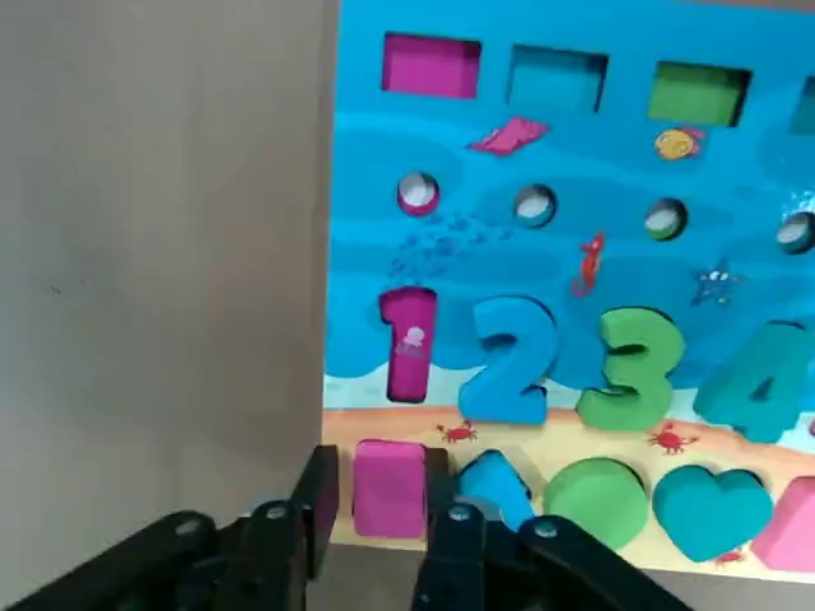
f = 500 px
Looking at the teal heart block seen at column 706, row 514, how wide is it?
3.5cm
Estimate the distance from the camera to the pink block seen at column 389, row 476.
16.1cm
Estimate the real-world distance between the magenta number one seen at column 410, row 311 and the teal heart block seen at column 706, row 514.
12.3cm
